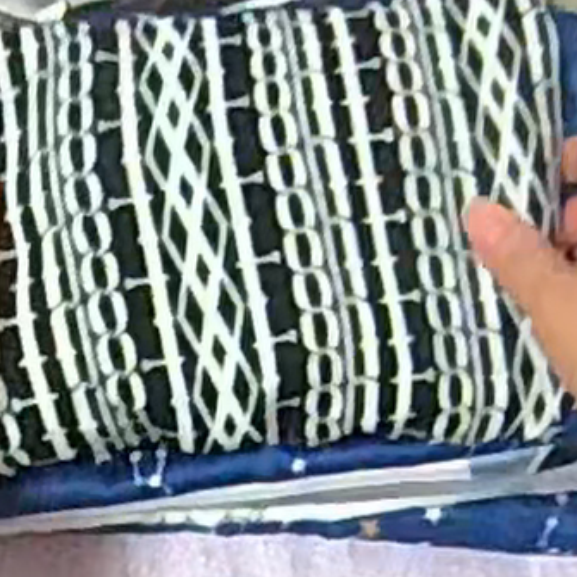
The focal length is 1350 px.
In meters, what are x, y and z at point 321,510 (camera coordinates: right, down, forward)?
(0.013, 0.087, 0.524)

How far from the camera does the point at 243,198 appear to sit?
43.1 cm

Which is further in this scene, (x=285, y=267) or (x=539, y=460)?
(x=539, y=460)

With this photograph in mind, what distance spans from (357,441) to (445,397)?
0.035m

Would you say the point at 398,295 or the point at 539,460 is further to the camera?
the point at 539,460

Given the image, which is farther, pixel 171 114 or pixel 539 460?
pixel 539 460

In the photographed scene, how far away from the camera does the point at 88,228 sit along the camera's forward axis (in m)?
0.421

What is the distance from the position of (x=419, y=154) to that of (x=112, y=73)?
0.337ft

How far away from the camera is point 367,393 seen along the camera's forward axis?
17.00 inches

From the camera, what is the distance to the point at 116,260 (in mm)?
420

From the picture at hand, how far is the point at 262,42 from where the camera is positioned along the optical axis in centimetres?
45.2

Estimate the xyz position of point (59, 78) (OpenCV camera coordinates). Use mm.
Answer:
(-74, -68, 435)

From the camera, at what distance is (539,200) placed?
1.460 ft

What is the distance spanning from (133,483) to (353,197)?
12.0cm

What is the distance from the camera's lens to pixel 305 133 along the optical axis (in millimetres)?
434

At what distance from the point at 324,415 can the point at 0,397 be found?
0.339 feet

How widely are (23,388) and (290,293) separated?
0.291ft

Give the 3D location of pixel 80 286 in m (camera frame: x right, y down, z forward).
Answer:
(-0.065, -0.001, 0.417)

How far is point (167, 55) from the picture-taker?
44.6 cm

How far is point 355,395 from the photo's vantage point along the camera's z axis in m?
0.431

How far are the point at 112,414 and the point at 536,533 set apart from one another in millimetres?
194
